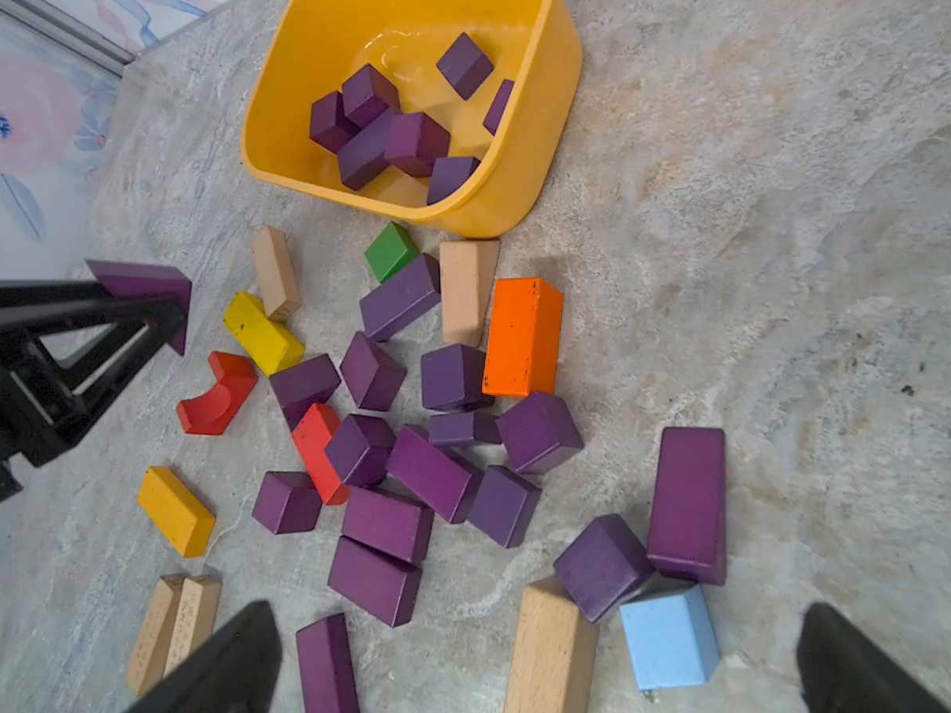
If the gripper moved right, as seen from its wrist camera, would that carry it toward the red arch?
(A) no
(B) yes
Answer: A
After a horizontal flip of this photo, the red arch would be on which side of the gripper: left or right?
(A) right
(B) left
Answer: A
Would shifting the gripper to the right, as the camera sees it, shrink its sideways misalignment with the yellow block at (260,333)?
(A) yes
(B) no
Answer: B
